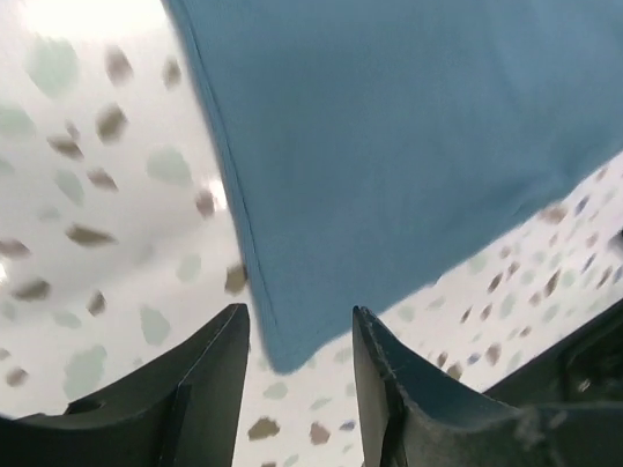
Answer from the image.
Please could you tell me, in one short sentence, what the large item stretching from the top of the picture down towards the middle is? It is a blue-teal piece of cloth.
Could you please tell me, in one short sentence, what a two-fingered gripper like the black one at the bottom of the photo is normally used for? It is normally used for grasping and moving objects.
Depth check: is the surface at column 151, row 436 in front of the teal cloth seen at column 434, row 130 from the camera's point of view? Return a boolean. true
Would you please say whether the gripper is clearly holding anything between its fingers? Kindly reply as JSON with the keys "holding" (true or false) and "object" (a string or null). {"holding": false, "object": null}
